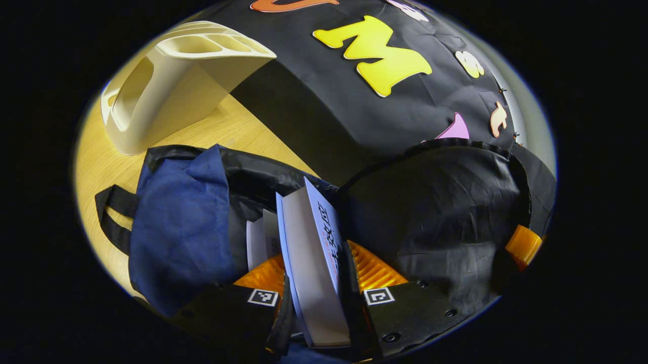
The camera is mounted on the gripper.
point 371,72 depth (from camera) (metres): 0.353
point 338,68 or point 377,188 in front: point 377,188
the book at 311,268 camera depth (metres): 0.099
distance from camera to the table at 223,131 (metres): 0.251
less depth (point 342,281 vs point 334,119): point 342,281
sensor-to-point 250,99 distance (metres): 0.369
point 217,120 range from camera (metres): 0.251
